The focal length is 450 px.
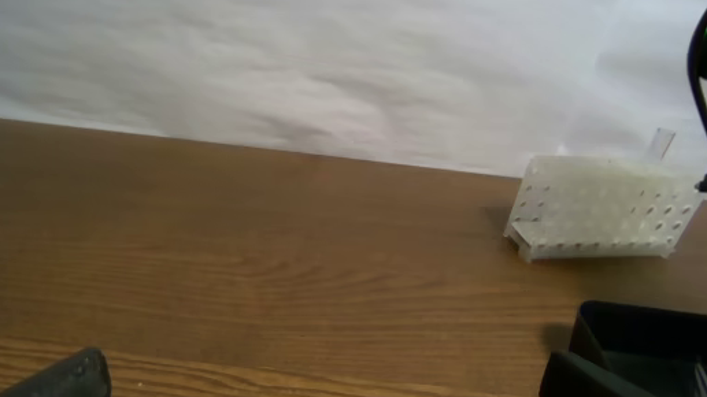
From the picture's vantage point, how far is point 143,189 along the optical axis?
49.2cm

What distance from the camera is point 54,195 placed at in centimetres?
45.9

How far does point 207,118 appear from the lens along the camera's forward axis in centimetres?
61.7

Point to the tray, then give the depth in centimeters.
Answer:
[674, 363], 35.7 centimeters

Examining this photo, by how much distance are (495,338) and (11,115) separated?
708mm

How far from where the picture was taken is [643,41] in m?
0.57

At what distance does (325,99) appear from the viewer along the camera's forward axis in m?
0.61

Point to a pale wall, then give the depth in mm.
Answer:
(303, 48), 575 mm

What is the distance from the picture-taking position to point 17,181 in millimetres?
475

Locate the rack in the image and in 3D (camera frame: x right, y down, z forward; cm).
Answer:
[599, 208], at (24.3, 1.1, 45.6)

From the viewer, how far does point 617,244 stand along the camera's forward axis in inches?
18.87

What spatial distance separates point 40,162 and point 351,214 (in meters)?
0.39

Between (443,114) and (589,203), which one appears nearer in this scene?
(589,203)

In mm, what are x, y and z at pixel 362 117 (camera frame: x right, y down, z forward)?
(11, -112, 618)

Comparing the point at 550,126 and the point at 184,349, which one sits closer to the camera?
the point at 184,349

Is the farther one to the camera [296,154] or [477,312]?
[296,154]

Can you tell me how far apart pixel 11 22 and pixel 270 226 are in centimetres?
46.2

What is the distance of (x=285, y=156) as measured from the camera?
625 millimetres

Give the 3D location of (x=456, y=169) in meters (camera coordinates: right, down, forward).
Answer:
(0.147, -0.042, 0.652)

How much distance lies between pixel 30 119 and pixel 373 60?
50.5 centimetres
